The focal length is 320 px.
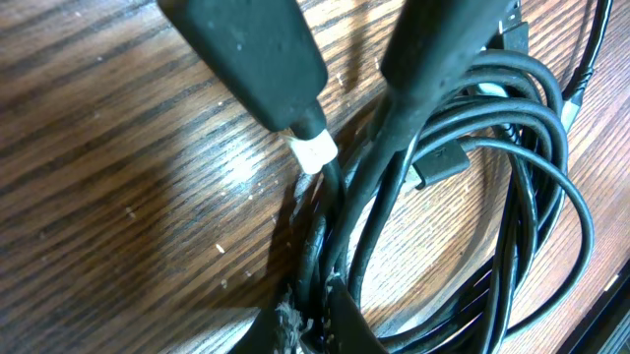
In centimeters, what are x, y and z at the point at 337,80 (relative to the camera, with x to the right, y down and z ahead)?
(0.6, -2.6, 8.4)

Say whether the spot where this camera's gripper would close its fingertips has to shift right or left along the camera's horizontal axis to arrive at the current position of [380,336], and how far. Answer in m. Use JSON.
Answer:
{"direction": "right", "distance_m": 0.028}

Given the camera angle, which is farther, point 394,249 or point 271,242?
point 394,249

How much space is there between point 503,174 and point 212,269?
128 millimetres

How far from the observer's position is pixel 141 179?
0.07 meters

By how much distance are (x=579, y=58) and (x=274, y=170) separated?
0.505 ft

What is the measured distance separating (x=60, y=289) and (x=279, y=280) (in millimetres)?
52

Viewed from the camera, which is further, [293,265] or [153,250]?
[293,265]

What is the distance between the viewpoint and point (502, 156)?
137 millimetres

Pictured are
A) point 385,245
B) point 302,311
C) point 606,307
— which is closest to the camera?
point 302,311

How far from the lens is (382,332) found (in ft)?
0.43

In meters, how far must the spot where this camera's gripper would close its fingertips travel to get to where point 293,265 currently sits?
0.01

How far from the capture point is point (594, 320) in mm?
279

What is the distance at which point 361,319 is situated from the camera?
66 millimetres

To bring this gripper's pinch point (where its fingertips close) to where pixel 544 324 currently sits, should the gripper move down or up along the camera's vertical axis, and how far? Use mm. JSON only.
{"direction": "down", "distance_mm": 74}

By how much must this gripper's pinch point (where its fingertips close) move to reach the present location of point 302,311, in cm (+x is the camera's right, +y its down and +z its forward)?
(-0.3, 0.3, -0.7)

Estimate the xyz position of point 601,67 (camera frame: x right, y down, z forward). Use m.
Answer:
(0.142, -0.055, 0.158)

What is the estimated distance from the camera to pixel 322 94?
3.28 inches

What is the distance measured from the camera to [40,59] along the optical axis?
0.05m

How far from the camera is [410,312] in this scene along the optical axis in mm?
137

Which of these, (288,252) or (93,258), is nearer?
(93,258)

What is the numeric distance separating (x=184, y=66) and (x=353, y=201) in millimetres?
49

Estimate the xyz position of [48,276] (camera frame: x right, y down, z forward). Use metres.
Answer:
(-0.054, 0.020, 0.064)

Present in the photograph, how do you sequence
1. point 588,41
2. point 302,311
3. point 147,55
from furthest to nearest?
1. point 588,41
2. point 302,311
3. point 147,55

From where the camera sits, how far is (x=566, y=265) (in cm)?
21.7

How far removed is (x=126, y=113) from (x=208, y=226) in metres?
0.03
